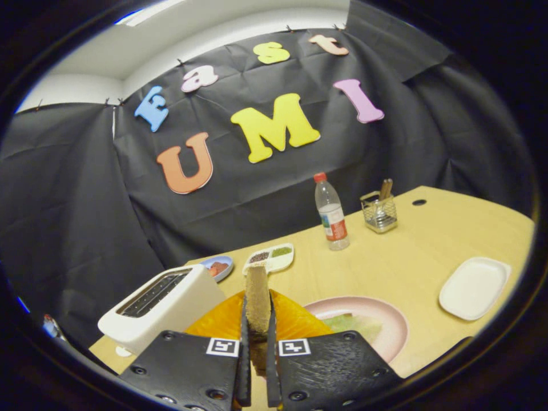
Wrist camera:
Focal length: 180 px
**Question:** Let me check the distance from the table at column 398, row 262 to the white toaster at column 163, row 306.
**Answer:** About 408 mm

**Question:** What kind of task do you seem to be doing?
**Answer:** Preparing food, possibly making toast or a sandwich

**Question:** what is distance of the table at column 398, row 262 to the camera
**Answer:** About 299 mm

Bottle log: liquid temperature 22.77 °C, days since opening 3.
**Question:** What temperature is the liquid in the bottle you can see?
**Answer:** 22.77 °C

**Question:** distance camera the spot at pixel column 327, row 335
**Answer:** About 64 mm

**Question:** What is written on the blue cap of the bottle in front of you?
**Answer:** The bottle's cap is red rather than blue, and I can't make out any writing on it.

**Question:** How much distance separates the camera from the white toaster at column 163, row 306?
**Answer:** About 136 mm

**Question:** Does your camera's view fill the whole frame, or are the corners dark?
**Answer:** The corners are dark because the wide, fisheye-like view is roughly round.

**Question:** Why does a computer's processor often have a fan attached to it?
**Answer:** The fan carries away heat so the processor doesn't get too hot.

